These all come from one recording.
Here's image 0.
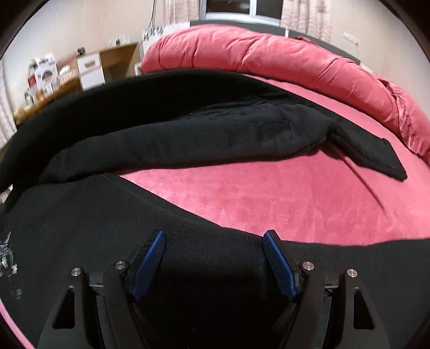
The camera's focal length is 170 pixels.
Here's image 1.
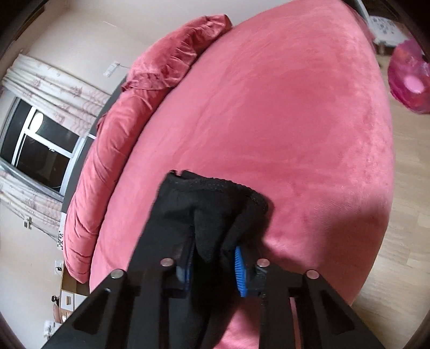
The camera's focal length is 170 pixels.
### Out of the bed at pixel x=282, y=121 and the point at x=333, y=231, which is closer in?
The point at x=333, y=231.

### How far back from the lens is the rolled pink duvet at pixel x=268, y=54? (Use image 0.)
384 millimetres.

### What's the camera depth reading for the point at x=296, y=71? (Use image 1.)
It's about 179 millimetres away.

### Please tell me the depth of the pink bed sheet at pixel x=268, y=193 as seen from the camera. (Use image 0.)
Its depth is about 143 millimetres.

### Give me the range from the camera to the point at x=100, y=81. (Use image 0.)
Somewhere near 1021 millimetres.

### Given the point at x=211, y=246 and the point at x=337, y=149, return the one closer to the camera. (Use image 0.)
The point at x=211, y=246 is the nearer one.

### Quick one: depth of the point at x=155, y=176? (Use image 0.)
I'd estimate 156 millimetres.

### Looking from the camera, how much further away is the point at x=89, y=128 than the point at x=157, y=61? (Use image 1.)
900 millimetres, approximately.

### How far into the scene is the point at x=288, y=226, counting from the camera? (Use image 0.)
Estimated at 126 millimetres.

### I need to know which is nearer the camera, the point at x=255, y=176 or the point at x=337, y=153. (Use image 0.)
The point at x=255, y=176 is nearer the lens.

